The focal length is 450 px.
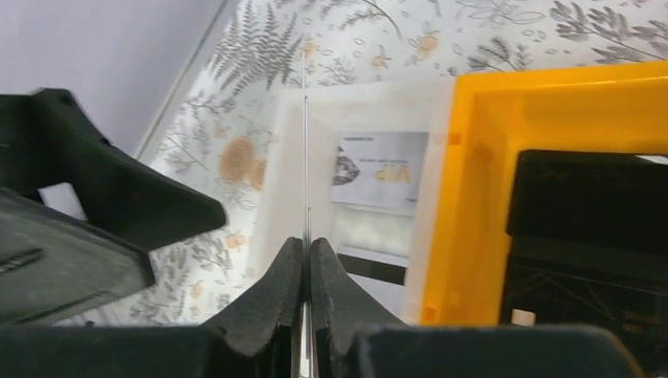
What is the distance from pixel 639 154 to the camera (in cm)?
25.1

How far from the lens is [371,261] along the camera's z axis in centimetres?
33.1

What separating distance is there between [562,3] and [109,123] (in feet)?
1.667

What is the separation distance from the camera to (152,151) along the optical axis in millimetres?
524

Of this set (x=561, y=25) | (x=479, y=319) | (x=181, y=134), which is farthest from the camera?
(x=181, y=134)

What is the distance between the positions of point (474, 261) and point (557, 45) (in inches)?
5.86

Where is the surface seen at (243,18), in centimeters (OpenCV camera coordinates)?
(-9.5, -17.8, 46.9)

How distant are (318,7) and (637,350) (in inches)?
13.66

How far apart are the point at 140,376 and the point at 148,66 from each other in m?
0.592

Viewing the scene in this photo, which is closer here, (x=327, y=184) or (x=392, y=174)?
(x=392, y=174)

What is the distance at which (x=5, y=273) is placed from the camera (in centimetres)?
14.8

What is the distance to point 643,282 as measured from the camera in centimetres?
23.7

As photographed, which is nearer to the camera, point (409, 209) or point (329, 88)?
point (329, 88)

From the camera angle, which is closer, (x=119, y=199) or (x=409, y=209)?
(x=119, y=199)

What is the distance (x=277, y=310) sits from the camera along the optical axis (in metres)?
0.085

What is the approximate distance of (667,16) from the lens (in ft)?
0.869

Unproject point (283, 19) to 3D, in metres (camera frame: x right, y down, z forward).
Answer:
(-0.049, -0.164, 0.435)

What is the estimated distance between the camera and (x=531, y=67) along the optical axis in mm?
300

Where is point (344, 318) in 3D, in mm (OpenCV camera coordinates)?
(2, 23, 81)

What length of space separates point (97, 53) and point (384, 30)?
34.3 centimetres

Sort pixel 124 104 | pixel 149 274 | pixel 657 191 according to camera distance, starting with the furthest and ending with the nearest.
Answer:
pixel 124 104 > pixel 657 191 > pixel 149 274

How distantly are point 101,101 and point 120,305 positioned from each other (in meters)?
0.247

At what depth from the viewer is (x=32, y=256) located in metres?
0.146
